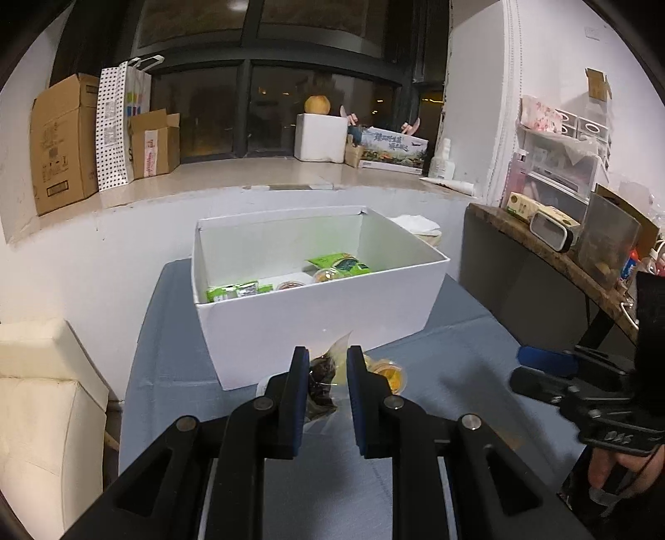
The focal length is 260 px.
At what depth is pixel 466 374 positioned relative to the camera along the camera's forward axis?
29.3cm

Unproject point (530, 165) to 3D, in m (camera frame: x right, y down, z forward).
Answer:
(0.728, -0.439, 0.620)

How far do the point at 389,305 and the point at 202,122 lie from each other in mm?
986

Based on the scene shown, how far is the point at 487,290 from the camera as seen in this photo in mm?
1043

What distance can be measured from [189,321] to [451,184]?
2.838 feet

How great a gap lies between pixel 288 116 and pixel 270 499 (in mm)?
1132

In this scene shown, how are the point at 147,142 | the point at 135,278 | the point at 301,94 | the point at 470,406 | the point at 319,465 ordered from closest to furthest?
the point at 319,465
the point at 470,406
the point at 135,278
the point at 147,142
the point at 301,94

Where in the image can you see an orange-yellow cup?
[389,374]

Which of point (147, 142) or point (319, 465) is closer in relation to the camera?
point (319, 465)

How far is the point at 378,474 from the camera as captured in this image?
187 millimetres

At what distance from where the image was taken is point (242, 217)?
354 millimetres

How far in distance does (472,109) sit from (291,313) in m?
0.947

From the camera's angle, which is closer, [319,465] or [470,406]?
[319,465]

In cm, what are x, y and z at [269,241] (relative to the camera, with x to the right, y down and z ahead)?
(-9.3, -7.2, 39.3)

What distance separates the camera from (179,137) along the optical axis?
74.8 centimetres

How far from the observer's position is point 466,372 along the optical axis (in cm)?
29.5

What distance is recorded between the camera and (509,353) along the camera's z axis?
1.071 feet

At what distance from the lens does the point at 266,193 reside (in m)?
0.489
